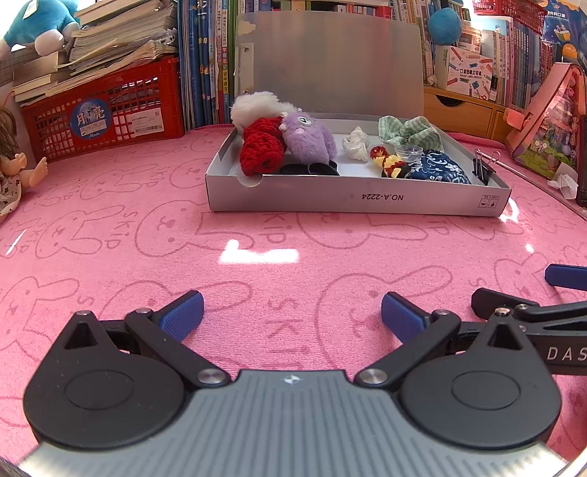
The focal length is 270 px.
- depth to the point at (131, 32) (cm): 28.9
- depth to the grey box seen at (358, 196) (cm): 22.1
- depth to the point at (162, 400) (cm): 4.5
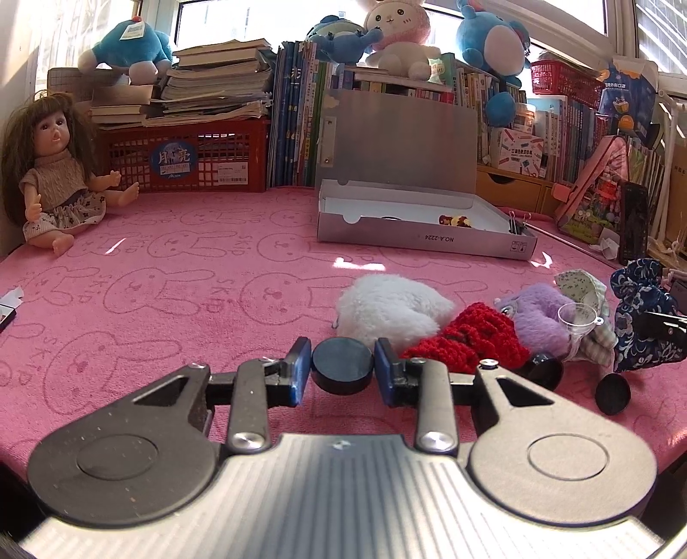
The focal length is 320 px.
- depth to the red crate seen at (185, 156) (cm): 53.8
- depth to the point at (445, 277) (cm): 32.6
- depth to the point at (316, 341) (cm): 22.1
